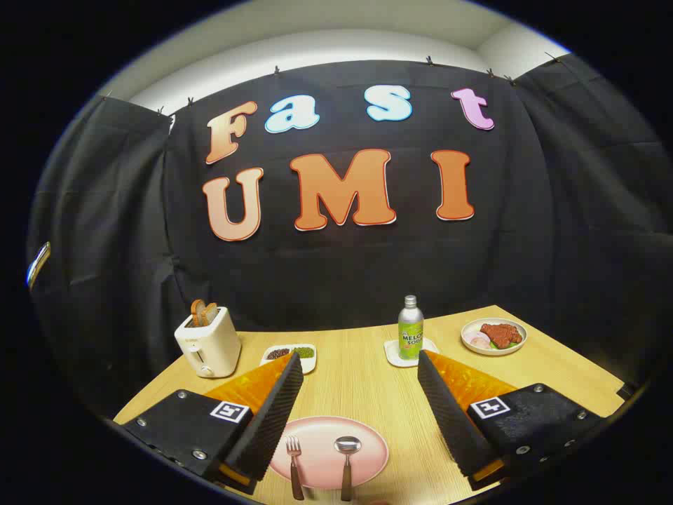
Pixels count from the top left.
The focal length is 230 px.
depth at the toaster at pixel x=208, y=341 = 0.439 meters
the pink plate at pixel x=325, y=431 distance from lens = 0.280 meters
depth at pixel x=301, y=257 = 0.832 meters
viewer distance to pixel x=248, y=163 = 0.800 meters
nearer to lens (the small dish at pixel x=308, y=355 / the wooden table at pixel x=359, y=382) = the wooden table
